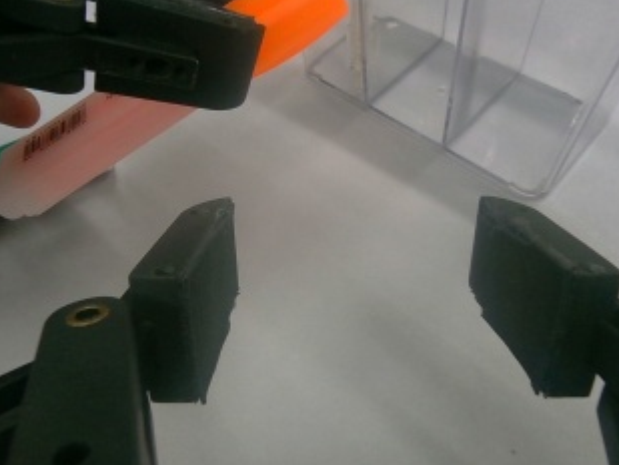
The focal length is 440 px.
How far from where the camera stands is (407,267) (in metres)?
0.154

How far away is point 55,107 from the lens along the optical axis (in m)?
0.230

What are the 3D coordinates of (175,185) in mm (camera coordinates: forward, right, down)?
(189, -57, -20)

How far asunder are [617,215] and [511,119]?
0.057m

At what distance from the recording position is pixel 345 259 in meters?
0.159

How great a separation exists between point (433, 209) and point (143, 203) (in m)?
0.120

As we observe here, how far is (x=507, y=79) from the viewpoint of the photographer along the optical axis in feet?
0.635

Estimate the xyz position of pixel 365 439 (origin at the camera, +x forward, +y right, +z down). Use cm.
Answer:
(12.7, 1.7, 6.1)

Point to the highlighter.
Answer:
(147, 107)

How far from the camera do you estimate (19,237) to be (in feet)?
0.606

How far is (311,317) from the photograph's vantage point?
0.149 m

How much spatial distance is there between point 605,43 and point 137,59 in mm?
210

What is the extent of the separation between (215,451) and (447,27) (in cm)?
21.6

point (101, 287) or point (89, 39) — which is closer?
point (89, 39)

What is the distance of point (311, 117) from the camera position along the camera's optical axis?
0.199m

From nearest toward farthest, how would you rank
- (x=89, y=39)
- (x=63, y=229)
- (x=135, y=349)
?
(x=135, y=349)
(x=89, y=39)
(x=63, y=229)

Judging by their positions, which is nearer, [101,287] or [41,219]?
[101,287]

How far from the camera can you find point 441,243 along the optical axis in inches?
6.17
